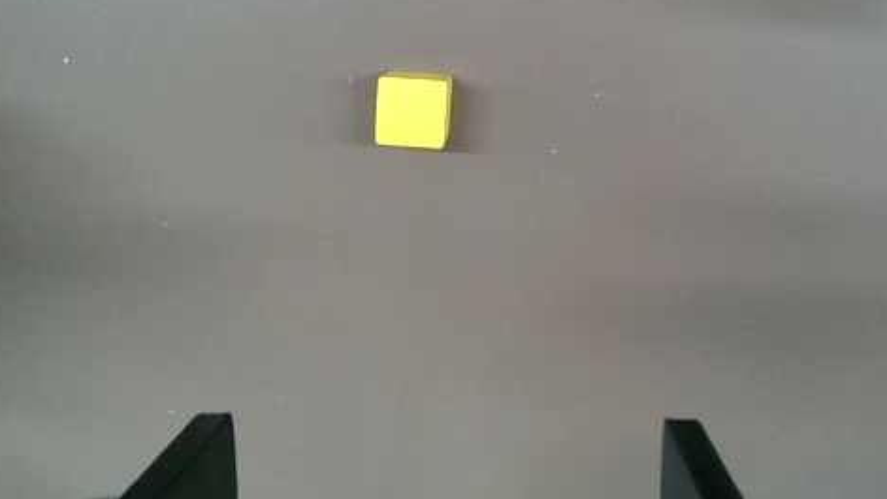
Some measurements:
- required jaw opening for the block at column 413, row 98: 51 millimeters.
- distance camera to the block at column 413, row 98: 516 millimeters.
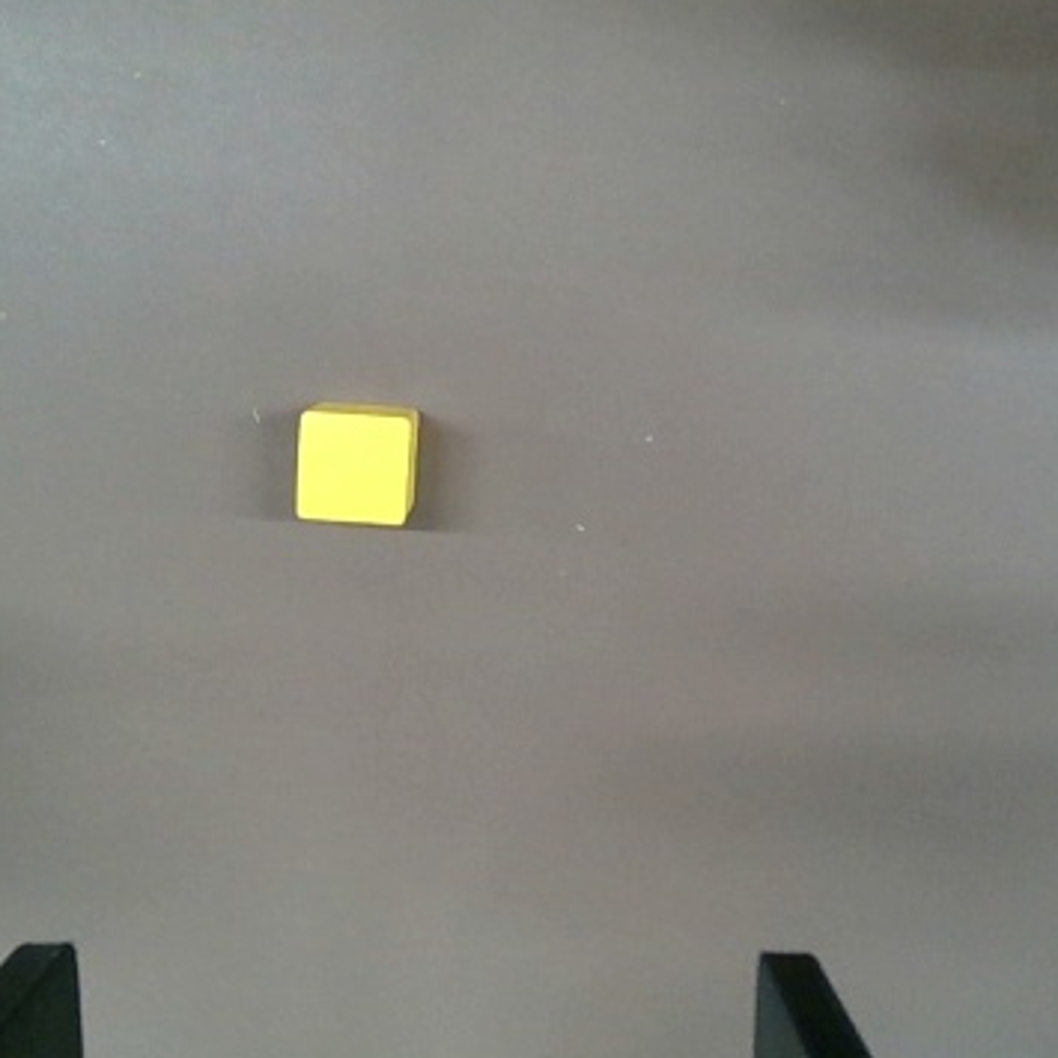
- distance camera to the block at column 356, row 445: 516 millimeters.
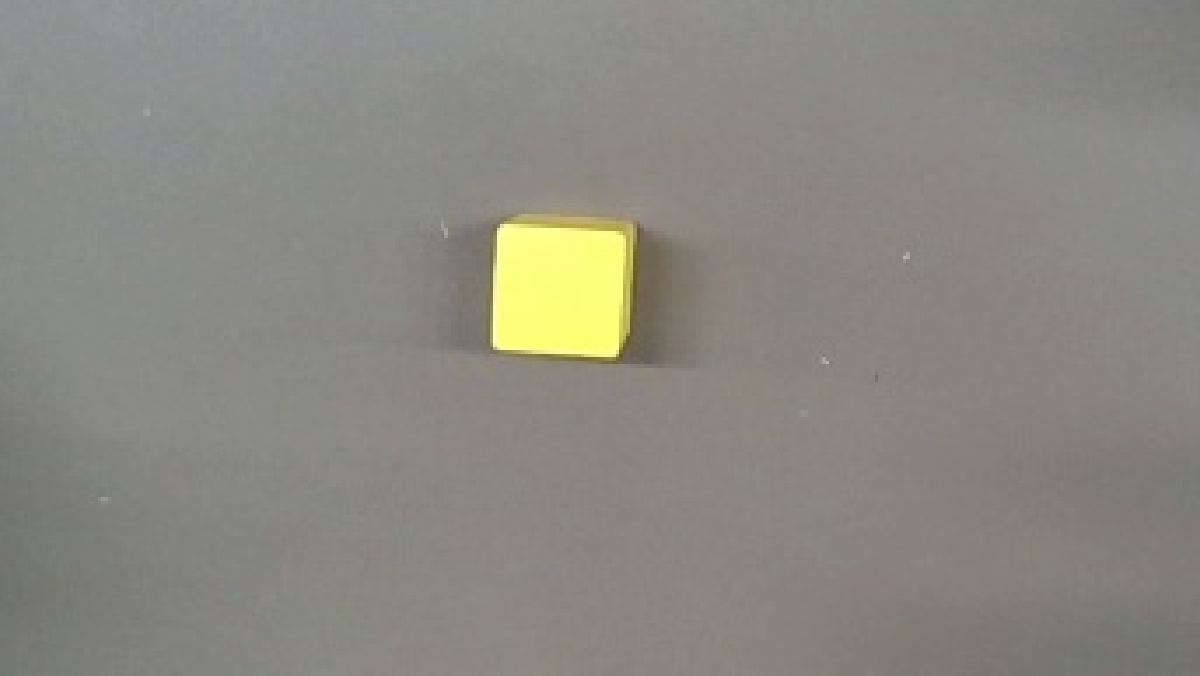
- distance camera to the block at column 561, row 264: 516 millimeters.
